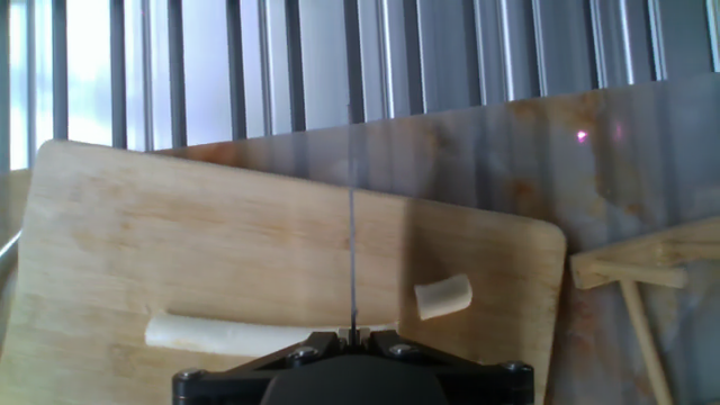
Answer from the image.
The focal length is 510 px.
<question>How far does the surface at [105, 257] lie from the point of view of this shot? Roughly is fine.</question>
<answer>31 cm</answer>
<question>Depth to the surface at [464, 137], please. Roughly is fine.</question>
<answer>33 cm</answer>
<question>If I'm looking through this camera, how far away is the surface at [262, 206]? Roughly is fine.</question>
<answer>31 cm</answer>
